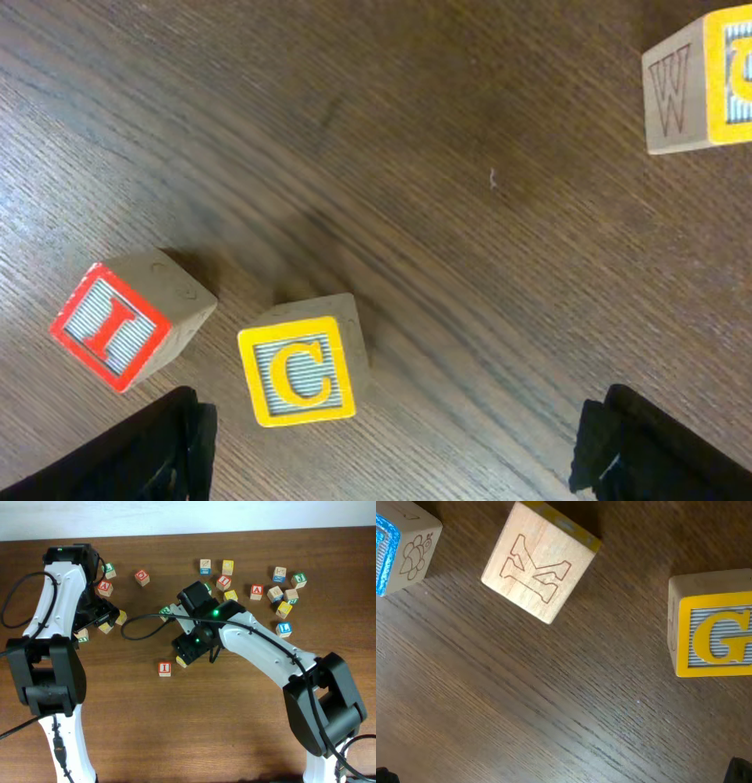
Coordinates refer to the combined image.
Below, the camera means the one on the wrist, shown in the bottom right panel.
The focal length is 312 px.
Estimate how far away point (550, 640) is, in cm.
15.1
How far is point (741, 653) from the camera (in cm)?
10.6
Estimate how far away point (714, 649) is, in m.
0.107
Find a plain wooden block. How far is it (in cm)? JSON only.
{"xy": [539, 559], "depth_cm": 10.5}
